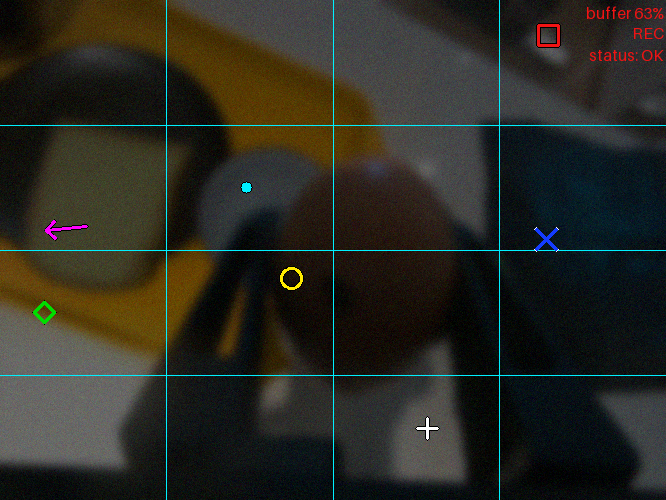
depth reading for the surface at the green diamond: 327 mm
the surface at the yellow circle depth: 95 mm
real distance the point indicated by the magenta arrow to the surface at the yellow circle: 308 mm
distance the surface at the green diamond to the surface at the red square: 2002 mm
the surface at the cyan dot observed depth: 372 mm
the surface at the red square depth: 1778 mm
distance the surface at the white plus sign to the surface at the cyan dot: 260 mm
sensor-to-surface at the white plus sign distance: 393 mm
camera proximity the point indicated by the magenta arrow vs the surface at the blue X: the point indicated by the magenta arrow
